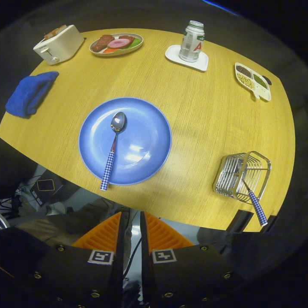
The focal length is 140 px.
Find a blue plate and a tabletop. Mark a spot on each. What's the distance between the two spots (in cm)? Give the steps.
Blue plate: at (148, 128), depth ≈ 30.1 cm
Tabletop: at (208, 115), depth ≈ 29.5 cm
Offset across the image ≈ 15.8 cm
Depth offset = 30.1 − 29.5 = 0.6 cm
Total distance = √(offset across the image² + depth offset²) = √(15.8² + 0.6²) = 15.8 cm
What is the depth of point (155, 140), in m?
0.29
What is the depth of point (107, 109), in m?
0.30
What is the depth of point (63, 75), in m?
0.35
